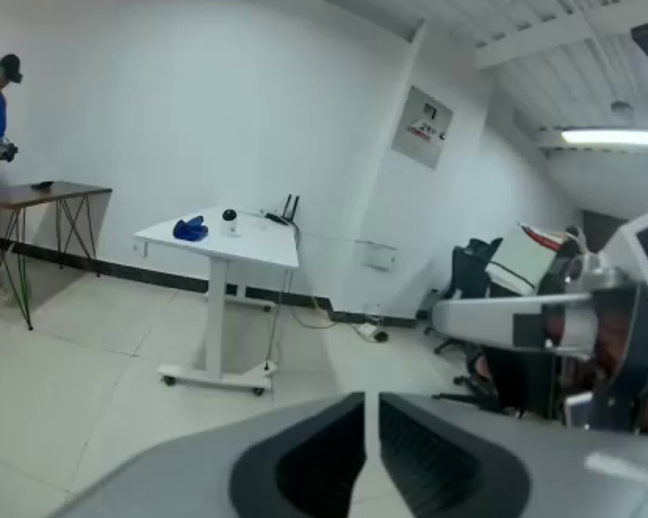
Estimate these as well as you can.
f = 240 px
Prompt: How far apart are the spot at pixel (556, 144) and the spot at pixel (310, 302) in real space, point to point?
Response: Roughly 3.43 m in a straight line.

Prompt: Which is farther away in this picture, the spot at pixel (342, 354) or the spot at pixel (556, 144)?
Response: The spot at pixel (556, 144), it's more distant.

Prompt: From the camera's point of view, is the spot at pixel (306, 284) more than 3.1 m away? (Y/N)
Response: N.

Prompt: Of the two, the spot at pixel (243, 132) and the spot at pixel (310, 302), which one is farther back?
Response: The spot at pixel (310, 302).

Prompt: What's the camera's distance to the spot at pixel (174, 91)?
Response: Around 1.46 m.

